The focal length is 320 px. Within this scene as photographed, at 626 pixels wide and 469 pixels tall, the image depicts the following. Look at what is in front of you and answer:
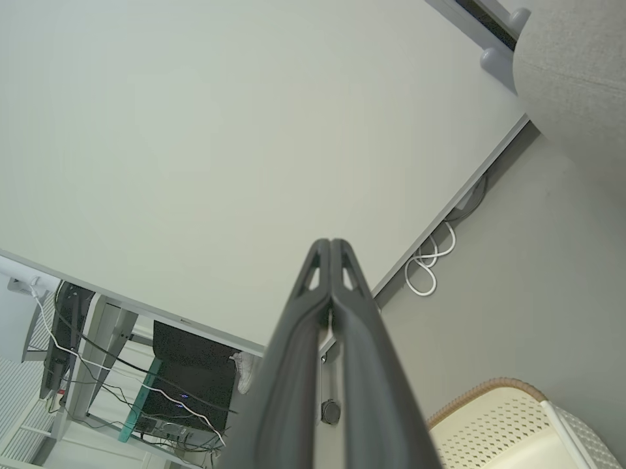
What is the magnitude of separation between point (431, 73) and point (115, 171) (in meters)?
0.695

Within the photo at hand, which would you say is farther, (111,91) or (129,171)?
(129,171)

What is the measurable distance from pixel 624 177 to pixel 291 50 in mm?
543

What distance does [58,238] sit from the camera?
80.1 cm

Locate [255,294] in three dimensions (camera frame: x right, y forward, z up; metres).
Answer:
(-0.162, 0.907, -0.168)

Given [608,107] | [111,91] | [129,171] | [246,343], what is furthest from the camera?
[246,343]

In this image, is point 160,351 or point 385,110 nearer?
point 385,110

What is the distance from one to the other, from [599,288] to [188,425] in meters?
1.838

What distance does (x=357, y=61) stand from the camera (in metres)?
0.598

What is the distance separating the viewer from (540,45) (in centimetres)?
29.8

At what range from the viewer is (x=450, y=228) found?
2.724 ft

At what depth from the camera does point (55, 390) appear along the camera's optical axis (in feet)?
3.939

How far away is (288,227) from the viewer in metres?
0.792

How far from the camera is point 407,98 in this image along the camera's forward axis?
633 mm

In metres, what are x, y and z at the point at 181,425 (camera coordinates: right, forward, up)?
(-0.666, 1.632, -0.970)

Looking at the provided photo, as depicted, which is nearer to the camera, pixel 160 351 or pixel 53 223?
pixel 53 223

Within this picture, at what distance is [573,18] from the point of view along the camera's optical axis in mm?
255

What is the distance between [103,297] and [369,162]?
853mm

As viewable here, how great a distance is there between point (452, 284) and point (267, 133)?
1.792 ft

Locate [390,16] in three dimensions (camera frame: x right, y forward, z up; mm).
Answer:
(139, 559, 395)

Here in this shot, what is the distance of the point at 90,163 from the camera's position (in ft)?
2.302

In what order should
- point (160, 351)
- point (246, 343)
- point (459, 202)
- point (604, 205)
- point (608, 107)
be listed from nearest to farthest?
1. point (608, 107)
2. point (604, 205)
3. point (459, 202)
4. point (246, 343)
5. point (160, 351)

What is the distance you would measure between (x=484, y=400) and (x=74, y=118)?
87.6 centimetres
